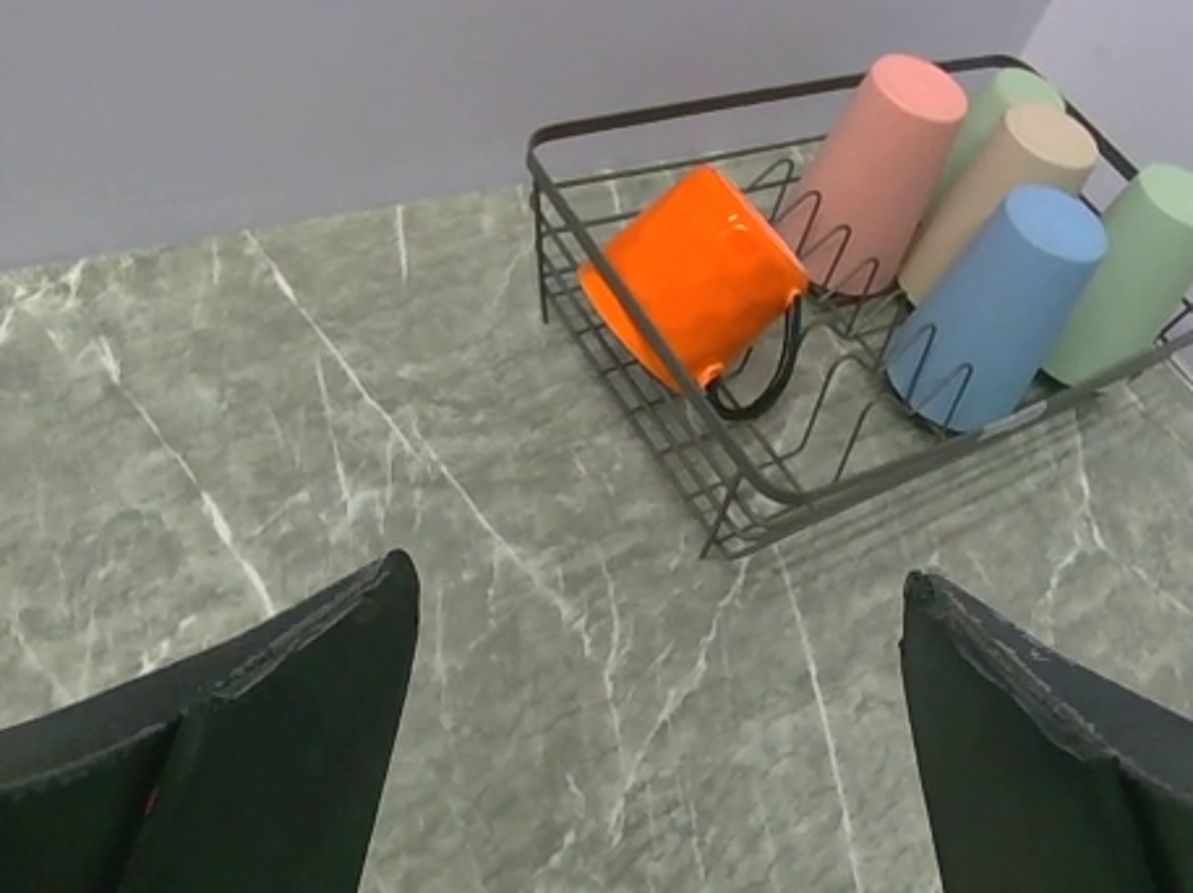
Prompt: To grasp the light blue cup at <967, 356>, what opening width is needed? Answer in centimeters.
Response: Approximately 7.1 centimetres

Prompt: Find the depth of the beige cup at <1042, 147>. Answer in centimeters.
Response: Approximately 58.5 centimetres

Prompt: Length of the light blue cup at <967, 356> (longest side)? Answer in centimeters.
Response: Approximately 14.4 centimetres

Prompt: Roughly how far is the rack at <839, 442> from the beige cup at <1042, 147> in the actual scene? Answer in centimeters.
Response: Approximately 20.6 centimetres

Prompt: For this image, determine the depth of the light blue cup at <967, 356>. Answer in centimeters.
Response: Approximately 57.4 centimetres

